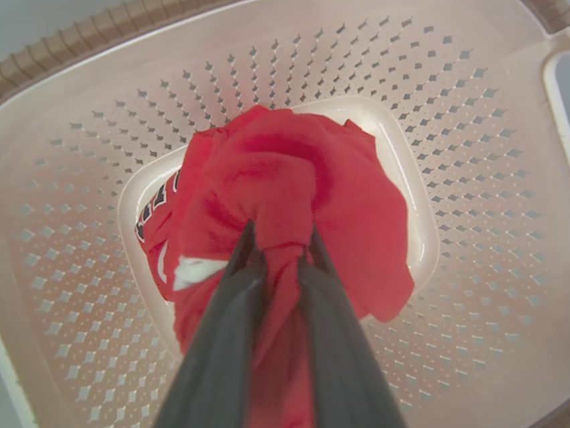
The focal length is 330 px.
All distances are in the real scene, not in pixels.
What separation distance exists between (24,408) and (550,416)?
245 millimetres

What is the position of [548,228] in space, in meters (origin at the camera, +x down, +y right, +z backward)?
(0.009, 0.166, -0.203)

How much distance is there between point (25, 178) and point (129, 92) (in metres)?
0.065

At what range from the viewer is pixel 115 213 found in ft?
0.760

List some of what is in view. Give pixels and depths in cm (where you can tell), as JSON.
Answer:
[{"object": "basket", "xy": [60, 40], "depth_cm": 12.3}, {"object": "red clothes", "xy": [295, 167]}]

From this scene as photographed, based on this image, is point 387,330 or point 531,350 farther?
point 387,330

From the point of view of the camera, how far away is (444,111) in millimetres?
249

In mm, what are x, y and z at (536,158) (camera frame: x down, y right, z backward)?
(-34, 155, -198)

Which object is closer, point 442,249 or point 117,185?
point 117,185

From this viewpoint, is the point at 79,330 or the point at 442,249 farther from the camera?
the point at 442,249

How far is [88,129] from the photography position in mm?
173

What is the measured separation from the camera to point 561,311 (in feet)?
0.638

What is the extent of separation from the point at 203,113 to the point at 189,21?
81mm

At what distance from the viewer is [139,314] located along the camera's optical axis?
23.3 cm

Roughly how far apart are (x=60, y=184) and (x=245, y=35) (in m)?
0.127

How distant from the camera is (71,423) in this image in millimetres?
154

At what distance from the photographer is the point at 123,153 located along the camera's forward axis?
8.31 inches

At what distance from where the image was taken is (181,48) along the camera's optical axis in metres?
0.151
